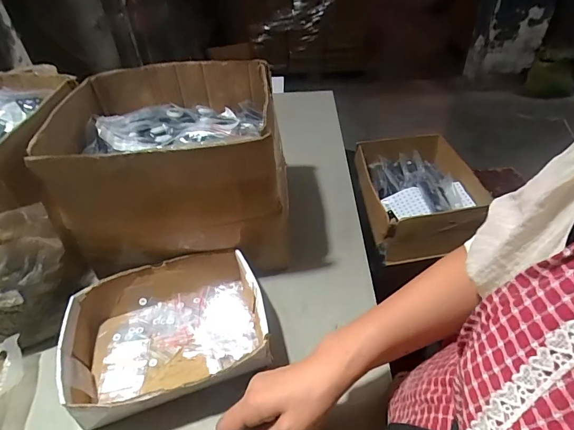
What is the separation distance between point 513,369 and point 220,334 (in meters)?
0.40

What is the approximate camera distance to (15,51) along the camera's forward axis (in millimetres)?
1452

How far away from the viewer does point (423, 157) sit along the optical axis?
1.06 m

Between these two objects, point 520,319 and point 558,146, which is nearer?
point 520,319

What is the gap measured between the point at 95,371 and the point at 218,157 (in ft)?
1.05

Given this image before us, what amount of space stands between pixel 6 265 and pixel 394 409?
484 millimetres

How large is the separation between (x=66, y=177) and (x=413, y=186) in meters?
0.76

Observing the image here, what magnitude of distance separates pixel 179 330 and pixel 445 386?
355 mm

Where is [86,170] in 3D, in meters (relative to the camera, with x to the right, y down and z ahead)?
(-0.248, -0.054, 0.481)

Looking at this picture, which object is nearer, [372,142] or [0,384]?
[0,384]

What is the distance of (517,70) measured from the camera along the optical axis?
239.6 centimetres

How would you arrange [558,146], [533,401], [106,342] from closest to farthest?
[533,401] → [106,342] → [558,146]

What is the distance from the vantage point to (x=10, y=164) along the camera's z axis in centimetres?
49.4

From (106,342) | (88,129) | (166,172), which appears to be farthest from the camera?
(88,129)

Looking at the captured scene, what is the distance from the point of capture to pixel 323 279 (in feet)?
2.00

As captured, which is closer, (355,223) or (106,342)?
(106,342)

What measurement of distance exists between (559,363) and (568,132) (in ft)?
8.92

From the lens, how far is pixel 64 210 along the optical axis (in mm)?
530

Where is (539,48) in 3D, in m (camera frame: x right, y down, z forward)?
(1.465, -0.964, 2.252)

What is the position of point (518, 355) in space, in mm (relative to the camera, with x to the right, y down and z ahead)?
(124, 76, 209)

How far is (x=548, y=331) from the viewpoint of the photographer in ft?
0.65

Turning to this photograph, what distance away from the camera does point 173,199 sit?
1.689ft

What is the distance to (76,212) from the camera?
1.743ft
